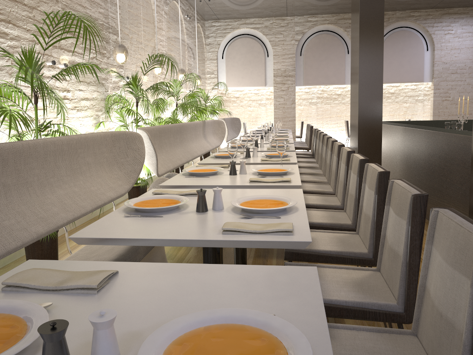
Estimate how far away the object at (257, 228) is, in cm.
163.8
